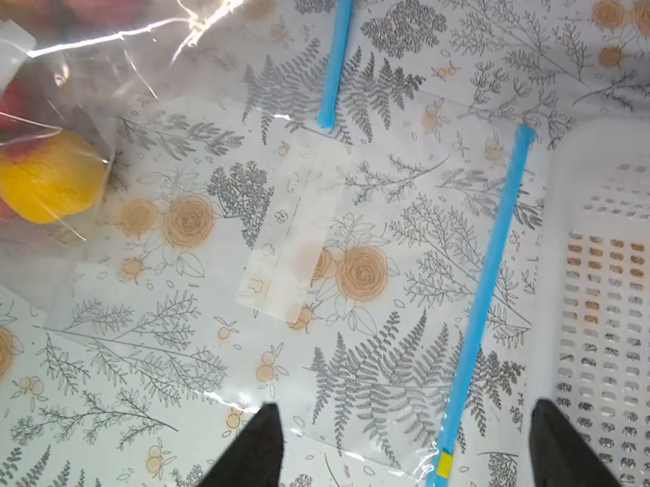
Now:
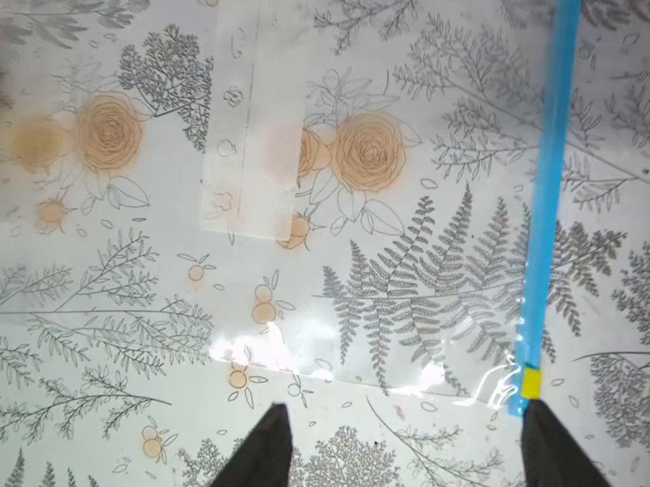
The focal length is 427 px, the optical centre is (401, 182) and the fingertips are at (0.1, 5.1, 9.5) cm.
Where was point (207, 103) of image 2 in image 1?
[262, 216]
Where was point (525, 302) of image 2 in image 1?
[450, 402]
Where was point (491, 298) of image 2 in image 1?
[427, 394]
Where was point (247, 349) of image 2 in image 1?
[246, 398]
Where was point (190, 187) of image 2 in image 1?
[236, 271]
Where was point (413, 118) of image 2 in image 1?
[397, 256]
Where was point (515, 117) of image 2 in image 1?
[463, 271]
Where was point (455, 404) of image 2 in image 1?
[388, 472]
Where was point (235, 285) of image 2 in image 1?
[249, 348]
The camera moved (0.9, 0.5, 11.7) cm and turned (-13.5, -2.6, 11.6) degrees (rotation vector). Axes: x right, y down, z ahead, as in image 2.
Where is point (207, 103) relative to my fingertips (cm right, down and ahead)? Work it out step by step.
In image 1: (262, 216)
Lens distortion: small
With the camera's turn undone = (262, 216) rotated by (13.5, 2.6, -11.6) degrees = (282, 141)
Disparity in x = 282 - 207 = 75 px
Pixels from centre = 282 - 401 = -119 px
Depth = (focal length * move right - pixels from centre * move ahead) / disparity = (427 * 0.9 - (-119) * 11.7) / 75 = (384.3 - (-1392.3)) / 75 = 1776.6 / 75 = 23.7 cm
Right of the camera ≈ -10.8 cm
Down from the camera ≈ -4.1 cm
Offset = (right, down, depth) - fingertips = (-10.8, -4.1, 23.7) - (0.1, 5.1, 9.5) = (-10.9, -9.2, 14.2) cm
Between the fingers? no
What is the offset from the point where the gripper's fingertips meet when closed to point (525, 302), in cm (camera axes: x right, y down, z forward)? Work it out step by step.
In image 1: (450, 402)
Lens distortion: small, but non-square pixels can throw off triangulation
Estimated depth ≈ 21.5 cm
Right of the camera ≈ 6.3 cm
Down from the camera ≈ 5.6 cm
Offset = (right, down, depth) - fingertips = (6.3, 5.6, 21.5) - (0.1, 5.1, 9.5) = (6.2, 0.5, 12.0) cm
Between the fingers? no
